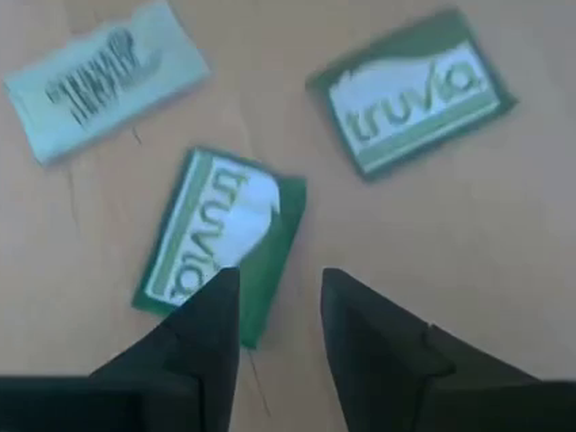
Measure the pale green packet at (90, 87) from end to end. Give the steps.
Actual size ≈ 6.1 cm
Edges: (23, 123), (186, 36)
Size in pixels = √((186 − 23)² + (123 − 36)²) = 185 px
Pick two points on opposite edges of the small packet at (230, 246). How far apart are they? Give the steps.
Actual size ≈ 3.9 cm
Edges: (162, 222), (283, 265)
Size in pixels = √((283 − 162)² + (265 − 222)²) = 128 px
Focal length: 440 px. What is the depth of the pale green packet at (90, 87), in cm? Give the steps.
Distance from the camera = focal length × actual size ÷ size in pixels = 440 × 6.1 ÷ 185 = 14.5 cm
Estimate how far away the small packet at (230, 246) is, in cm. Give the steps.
Distance from the camera = focal length × actual size ÷ size in pixels = 440 × 3.9 ÷ 128 = 13.4 cm
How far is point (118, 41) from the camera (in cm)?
14.7
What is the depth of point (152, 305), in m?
0.130
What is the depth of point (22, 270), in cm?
13.7
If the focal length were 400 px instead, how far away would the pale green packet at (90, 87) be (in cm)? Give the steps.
Distance from the camera = focal length × actual size ÷ size in pixels = 400 × 6.1 ÷ 185 = 13.2 cm
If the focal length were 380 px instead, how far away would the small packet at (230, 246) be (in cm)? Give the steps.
Distance from the camera = focal length × actual size ÷ size in pixels = 380 × 3.9 ÷ 128 = 11.6 cm
